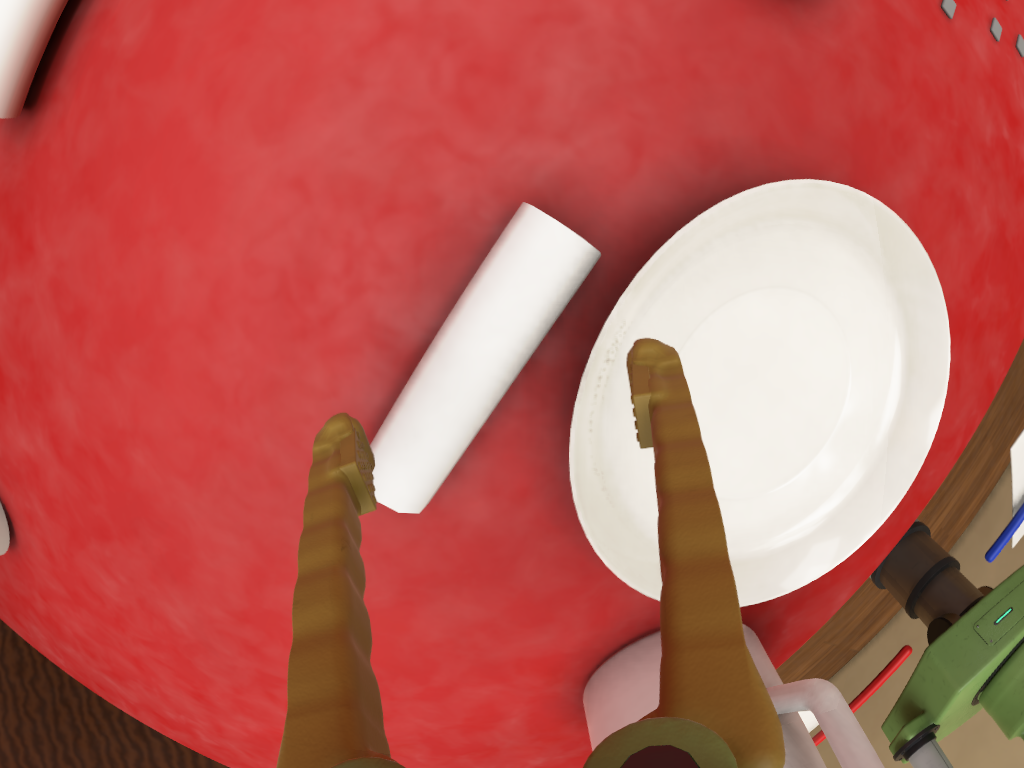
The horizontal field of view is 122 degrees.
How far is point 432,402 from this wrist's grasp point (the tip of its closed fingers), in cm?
5.3

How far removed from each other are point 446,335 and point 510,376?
0.114 feet

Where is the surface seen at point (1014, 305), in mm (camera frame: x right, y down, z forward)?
(453, -71, 258)

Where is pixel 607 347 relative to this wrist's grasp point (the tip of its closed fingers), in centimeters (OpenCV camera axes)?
(4.9, -2.5, 3.9)

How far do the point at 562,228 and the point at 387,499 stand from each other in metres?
0.155

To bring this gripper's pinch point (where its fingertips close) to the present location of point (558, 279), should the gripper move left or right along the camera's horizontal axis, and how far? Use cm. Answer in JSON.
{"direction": "right", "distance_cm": 2.6}

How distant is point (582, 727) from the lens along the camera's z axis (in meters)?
0.390

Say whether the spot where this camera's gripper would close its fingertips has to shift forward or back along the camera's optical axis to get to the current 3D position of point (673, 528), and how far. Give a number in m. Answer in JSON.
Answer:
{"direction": "back", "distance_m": 0.093}

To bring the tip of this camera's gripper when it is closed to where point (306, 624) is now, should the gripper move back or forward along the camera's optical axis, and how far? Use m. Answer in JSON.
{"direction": "back", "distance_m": 0.096}

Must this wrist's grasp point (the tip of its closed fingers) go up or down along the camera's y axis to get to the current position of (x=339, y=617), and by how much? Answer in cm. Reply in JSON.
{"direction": "down", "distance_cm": 3.5}

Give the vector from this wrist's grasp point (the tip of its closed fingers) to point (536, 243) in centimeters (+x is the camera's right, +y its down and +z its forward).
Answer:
(1.6, -6.7, 2.2)

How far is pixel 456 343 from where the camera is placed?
212 millimetres

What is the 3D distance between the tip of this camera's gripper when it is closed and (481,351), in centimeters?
4.3

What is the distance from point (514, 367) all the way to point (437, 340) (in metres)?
0.038

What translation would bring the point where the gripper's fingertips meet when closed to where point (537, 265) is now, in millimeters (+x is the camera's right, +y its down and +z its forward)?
(17, -58, 24)

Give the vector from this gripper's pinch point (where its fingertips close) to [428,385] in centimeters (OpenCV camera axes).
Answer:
(-3.2, -0.7, 4.5)

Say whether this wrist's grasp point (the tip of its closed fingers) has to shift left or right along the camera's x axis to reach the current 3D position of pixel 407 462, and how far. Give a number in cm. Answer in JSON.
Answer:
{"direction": "left", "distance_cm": 4.5}

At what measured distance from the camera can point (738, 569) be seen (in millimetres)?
283

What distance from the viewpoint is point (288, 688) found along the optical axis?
6.2cm

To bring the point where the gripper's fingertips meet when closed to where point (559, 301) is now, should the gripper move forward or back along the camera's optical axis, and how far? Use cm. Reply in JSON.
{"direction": "forward", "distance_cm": 3.5}
